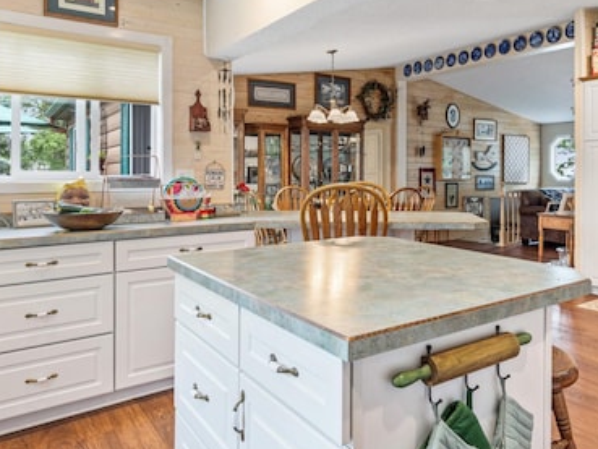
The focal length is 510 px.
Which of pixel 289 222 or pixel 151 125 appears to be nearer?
pixel 289 222

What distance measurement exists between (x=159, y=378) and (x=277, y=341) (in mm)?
1923

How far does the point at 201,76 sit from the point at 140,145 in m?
0.62

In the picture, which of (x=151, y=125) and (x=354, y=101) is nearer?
(x=151, y=125)

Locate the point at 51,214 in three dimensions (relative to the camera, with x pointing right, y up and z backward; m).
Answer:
(-1.17, 0.06, -2.66)

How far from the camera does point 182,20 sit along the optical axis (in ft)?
11.3

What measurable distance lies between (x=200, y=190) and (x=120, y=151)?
2.46ft

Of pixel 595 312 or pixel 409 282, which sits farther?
pixel 595 312

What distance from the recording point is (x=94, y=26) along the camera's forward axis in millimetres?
3194

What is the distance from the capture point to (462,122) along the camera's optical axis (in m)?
8.47

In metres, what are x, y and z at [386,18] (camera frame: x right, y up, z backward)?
(0.83, 1.95, -4.62)

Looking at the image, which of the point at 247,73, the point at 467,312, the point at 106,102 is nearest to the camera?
the point at 467,312

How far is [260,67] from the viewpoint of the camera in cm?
641

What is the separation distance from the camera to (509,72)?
7115 millimetres

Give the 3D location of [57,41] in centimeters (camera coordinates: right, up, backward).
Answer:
(-139, 108, -315)

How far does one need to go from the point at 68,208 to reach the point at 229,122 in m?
1.34

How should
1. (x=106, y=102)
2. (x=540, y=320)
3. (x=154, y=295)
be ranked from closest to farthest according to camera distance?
(x=540, y=320), (x=154, y=295), (x=106, y=102)

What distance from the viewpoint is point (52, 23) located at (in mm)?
3084

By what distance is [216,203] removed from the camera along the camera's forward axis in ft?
11.9

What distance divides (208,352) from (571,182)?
419 inches

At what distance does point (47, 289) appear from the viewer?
2525mm

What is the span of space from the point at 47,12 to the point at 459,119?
6805 mm

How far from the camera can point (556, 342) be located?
10.7 ft
